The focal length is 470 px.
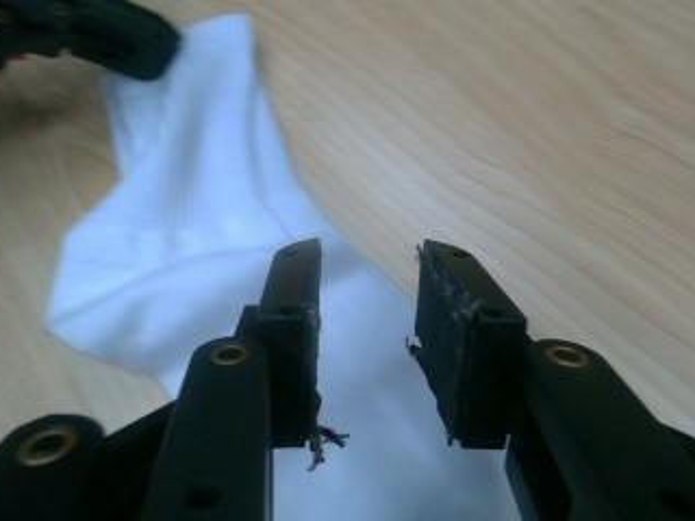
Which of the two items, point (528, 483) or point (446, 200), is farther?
point (446, 200)

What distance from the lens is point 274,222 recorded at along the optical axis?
0.18 metres

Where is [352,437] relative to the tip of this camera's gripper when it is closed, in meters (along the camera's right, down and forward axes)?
(-0.001, 0.051, 0.039)

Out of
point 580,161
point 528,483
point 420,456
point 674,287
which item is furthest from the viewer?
point 580,161

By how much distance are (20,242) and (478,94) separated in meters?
0.21

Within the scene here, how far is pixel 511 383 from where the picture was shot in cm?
7.6

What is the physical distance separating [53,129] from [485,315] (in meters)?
0.22

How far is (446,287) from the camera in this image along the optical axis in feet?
0.29

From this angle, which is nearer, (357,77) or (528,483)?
(528,483)

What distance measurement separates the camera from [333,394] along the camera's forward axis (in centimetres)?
15.7

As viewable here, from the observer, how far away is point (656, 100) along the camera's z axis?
0.20 metres

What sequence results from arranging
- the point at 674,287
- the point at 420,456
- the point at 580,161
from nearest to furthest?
the point at 420,456 < the point at 674,287 < the point at 580,161

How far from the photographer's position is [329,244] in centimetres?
18.0

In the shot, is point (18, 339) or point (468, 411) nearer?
point (468, 411)

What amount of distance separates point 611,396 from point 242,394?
48 mm

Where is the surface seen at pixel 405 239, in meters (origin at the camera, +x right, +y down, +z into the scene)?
(0.022, -0.008, 0.183)

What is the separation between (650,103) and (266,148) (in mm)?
163

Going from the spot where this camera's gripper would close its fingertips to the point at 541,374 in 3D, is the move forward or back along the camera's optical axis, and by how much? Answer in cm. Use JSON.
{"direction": "back", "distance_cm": 4.5}

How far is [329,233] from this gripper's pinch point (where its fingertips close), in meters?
0.07

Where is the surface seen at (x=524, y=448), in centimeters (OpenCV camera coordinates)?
(2.6, 2.8, 7.1)

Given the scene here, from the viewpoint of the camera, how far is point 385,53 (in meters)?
0.22

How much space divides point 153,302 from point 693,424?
183 millimetres

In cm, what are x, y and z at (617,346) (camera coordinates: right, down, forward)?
(9.1, 2.9, 16.4)

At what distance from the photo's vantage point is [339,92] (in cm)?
21.3

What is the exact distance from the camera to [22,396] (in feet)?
0.54

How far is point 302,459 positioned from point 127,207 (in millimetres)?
120

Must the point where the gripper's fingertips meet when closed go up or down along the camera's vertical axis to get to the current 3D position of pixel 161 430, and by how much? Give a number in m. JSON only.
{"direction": "down", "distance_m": 0.017}
